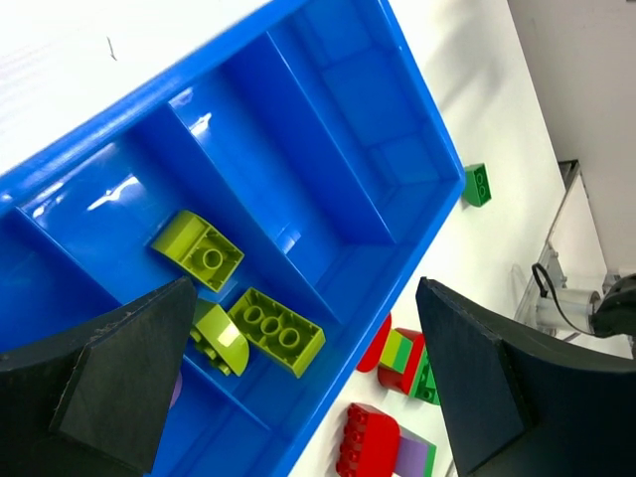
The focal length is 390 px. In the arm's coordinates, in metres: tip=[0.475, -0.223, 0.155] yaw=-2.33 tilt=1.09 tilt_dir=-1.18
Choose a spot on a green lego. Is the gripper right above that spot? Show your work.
Green lego: at (191, 242)
Going straight down, the gripper lands at: (183, 279)
Gap right in the image ~ -0.003 m
Gap up in the image ~ 0.022 m
Image right, in the arm's axes = (cos(yaw), sin(yaw)) = (cos(-2.33), sin(-2.33)) = (-0.688, -0.725)
Image up, in the arm's axes = (-sin(yaw), cos(yaw)) = (0.725, -0.688)
Move = gap right * image right + gap up * image up = -0.003 * (-0.688, -0.725) + 0.022 * (0.725, -0.688) = (0.018, -0.013) m
Goal = tip + move = (0.475, -0.223) + (0.018, -0.013) = (0.493, -0.236) m
Distance to move = sqrt(0.018**2 + (-0.013)**2) = 0.022 m
Lined up (within 0.02 m)? 0.022 >= 0.02, so no
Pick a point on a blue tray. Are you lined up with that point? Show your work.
Blue tray: at (296, 131)
Going straight down, the gripper lands at: (183, 279)
Gap right in the image ~ 0.068 m
Gap up in the image ~ 0.104 m
Image right, in the arm's axes = (cos(yaw), sin(yaw)) = (cos(-2.33), sin(-2.33)) = (-0.688, -0.725)
Image up, in the arm's axes = (-sin(yaw), cos(yaw)) = (0.725, -0.688)
Move = gap right * image right + gap up * image up = 0.068 * (-0.688, -0.725) + 0.104 * (0.725, -0.688) = (0.029, -0.121) m
Goal = tip + move = (0.475, -0.223) + (0.029, -0.121) = (0.504, -0.344) m
Distance to move = sqrt(0.029**2 + (-0.121)**2) = 0.124 m
Lined up (within 0.02 m)? 0.124 >= 0.02, so no
